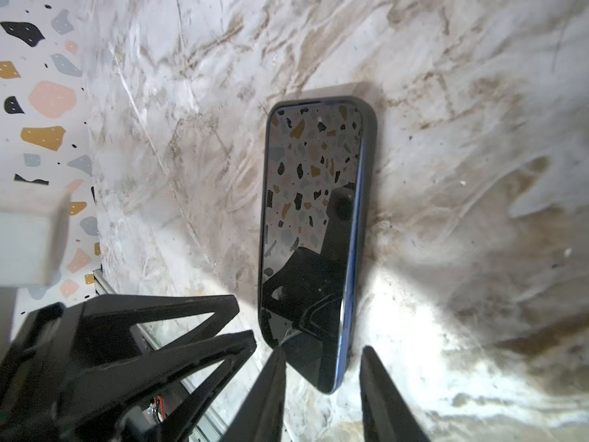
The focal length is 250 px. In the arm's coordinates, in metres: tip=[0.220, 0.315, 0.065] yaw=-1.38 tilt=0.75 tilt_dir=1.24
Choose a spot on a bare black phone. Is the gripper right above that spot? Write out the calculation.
Bare black phone: pixel (319, 141)
Spot straight below the gripper: (378, 311)
Gap right in the picture ≈ -0.029 m
Gap up in the picture ≈ 0.083 m
Picture right, in the arm's axes = (cos(yaw), sin(yaw)) = (cos(-1.38), sin(-1.38)) = (0.190, -0.982)
Picture up, in the arm's axes = (-sin(yaw), cos(yaw)) = (0.982, 0.190)
Move = gap right × picture right + gap up × picture up = -0.029 × (0.190, -0.982) + 0.083 × (0.982, 0.190) = (0.076, 0.044) m
Goal = tip + move = (0.220, 0.315) + (0.076, 0.044) = (0.296, 0.359) m
Length of the move = √(0.076² + 0.044²) = 0.088 m
Lined up (within 0.02 m)? 0.088 ≥ 0.02, so no
